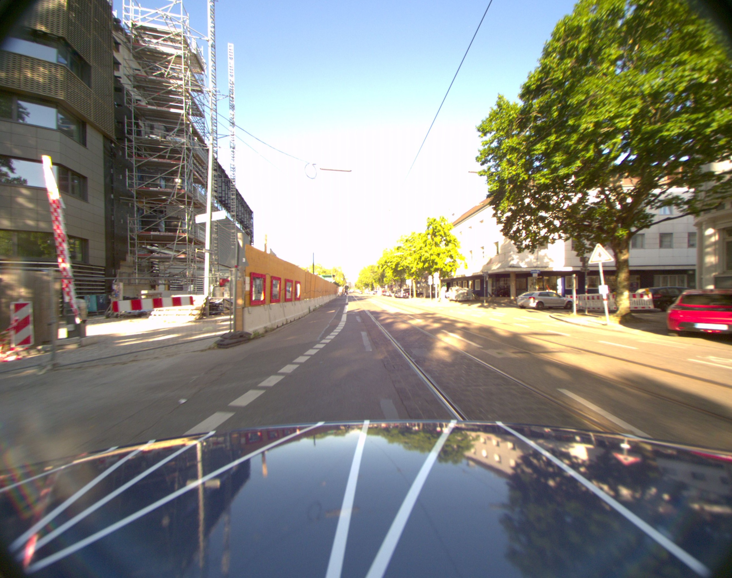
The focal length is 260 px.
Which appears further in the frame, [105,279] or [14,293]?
[105,279]

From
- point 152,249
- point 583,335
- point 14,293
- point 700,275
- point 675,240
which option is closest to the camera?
point 14,293

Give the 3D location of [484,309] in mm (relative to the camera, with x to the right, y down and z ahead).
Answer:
(10189, 1504, 22360)

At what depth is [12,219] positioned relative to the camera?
1199 cm

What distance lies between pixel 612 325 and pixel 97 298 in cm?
2551

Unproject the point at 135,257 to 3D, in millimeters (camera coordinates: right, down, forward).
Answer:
(-15429, -2280, 17131)

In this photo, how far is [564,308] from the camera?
19335mm

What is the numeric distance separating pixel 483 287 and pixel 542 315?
1517 cm

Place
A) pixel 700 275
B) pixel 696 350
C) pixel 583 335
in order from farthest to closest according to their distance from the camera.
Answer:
pixel 700 275
pixel 583 335
pixel 696 350

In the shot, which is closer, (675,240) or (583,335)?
(583,335)

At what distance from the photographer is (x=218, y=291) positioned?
17234mm

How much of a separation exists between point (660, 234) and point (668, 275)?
398 centimetres

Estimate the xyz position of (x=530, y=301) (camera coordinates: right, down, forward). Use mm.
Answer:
(11926, 722, 18838)

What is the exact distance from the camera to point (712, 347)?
744 cm

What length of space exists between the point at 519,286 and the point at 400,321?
72.3ft

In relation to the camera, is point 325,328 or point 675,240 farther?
point 675,240

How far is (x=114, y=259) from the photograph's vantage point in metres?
16.3

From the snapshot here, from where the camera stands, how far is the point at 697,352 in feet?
23.3

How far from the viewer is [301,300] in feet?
54.0

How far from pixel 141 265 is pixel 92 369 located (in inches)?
597

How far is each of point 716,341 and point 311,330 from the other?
44.7 feet

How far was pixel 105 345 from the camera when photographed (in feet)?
26.5

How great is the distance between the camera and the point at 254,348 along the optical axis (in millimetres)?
7402
